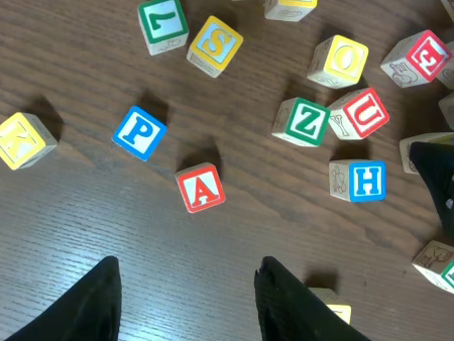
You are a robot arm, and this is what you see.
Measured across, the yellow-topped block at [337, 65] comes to 3.9 centimetres.
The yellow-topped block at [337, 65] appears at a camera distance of 24.7 centimetres.
